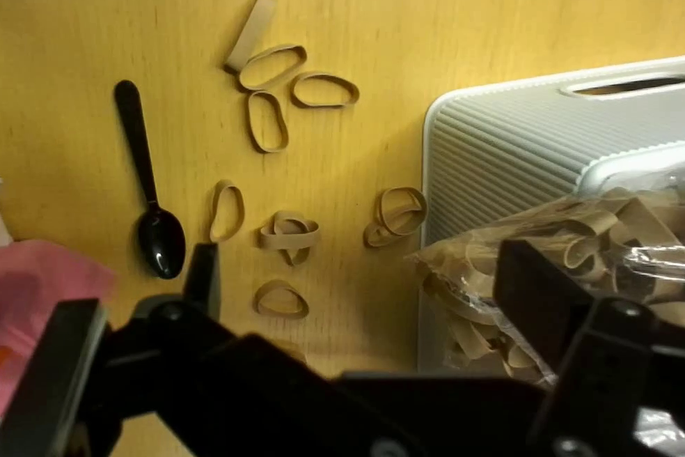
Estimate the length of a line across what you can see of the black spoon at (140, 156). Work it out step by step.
True size ≈ 15.5 cm
Opposite edges: (122, 80), (171, 278)
Size in pixels = sqrt((171 - 122)^2 + (278 - 80)^2) = 204 px
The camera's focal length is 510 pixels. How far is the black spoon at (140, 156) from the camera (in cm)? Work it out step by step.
Depth = focal length * true size / size in pixels = 510 * 15.5 / 204 = 38.8 cm
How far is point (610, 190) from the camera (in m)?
0.28
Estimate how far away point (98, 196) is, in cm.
38.8
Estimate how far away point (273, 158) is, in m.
0.41
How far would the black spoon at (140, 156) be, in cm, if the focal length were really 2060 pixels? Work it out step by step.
Depth = focal length * true size / size in pixels = 2060 * 15.5 / 204 = 156.5 cm
